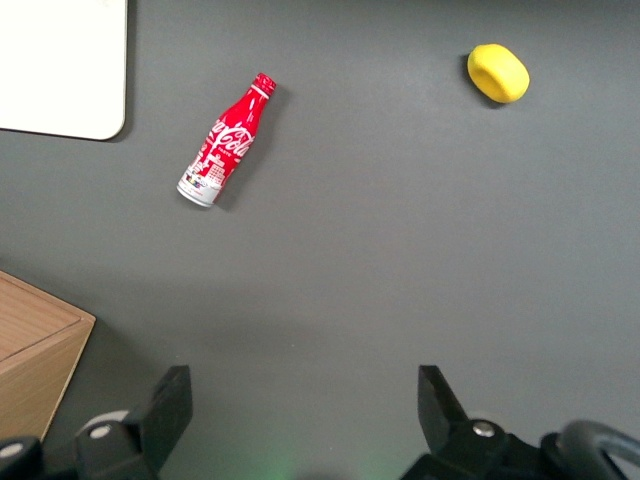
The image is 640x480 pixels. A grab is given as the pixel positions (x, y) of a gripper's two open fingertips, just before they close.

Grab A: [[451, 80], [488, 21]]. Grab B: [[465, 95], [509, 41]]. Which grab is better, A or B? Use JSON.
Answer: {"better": "B", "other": "slips"}

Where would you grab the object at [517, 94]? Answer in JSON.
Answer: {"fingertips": [[473, 100], [514, 49]]}

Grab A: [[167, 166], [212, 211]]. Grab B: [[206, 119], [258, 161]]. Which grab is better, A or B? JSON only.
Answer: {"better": "B", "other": "off_balance"}

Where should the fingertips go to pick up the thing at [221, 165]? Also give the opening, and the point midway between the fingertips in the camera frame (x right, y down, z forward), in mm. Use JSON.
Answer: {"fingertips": [[210, 125], [254, 155]], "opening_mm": 72, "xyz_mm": [-125, -136, 524]}

